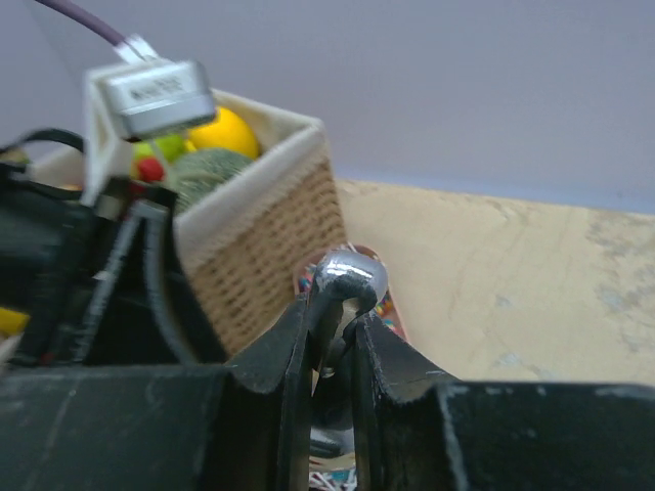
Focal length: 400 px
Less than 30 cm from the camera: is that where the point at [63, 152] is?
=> nope
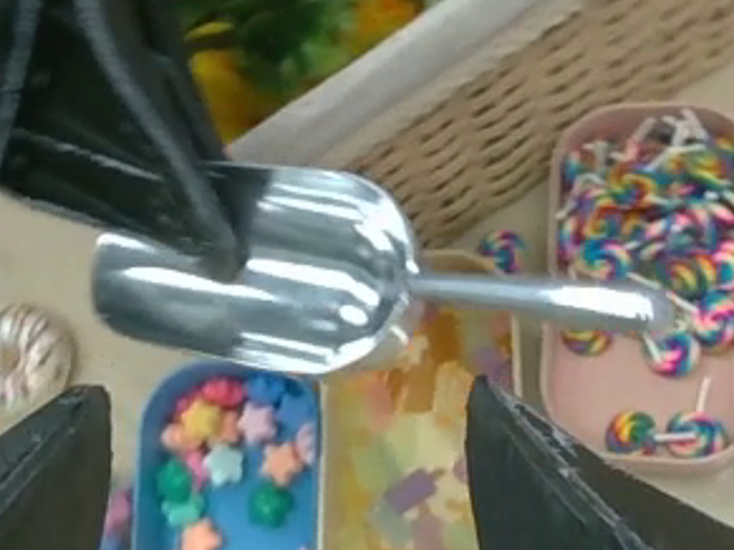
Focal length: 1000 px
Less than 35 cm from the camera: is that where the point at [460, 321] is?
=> nope
